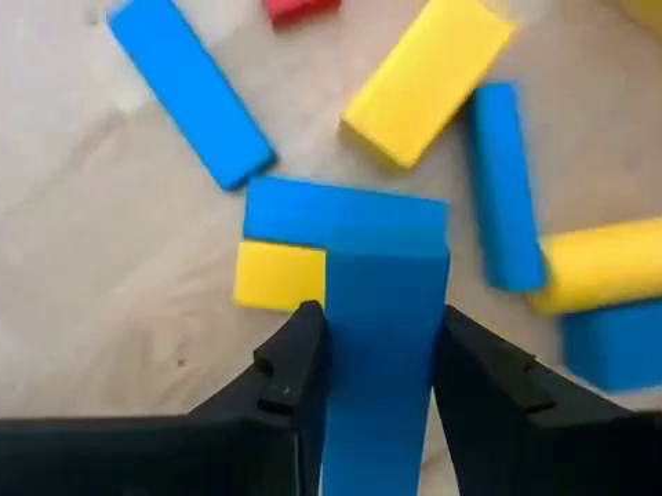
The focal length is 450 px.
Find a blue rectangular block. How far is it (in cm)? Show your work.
Pixel: (499, 167)
Edges: (485, 86), (518, 293)
Size in pixels = √((518 − 485)² + (293 − 86)²) = 210 px
Physical size ≈ 7.5 cm
Depth = focal length × physical size ÷ size in pixels = 450 × 7.5 ÷ 210 = 16.1 cm
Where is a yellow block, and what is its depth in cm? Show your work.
Pixel: (407, 102)
Edges: (392, 51), (460, 104)
Size in pixels = √((460 − 392)² + (104 − 51)²) = 86 px
Physical size ≈ 2.9 cm
Depth = focal length × physical size ÷ size in pixels = 450 × 2.9 ÷ 86 = 15.2 cm
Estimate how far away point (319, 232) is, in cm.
16.9
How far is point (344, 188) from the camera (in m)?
0.168
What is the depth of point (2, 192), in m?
0.179
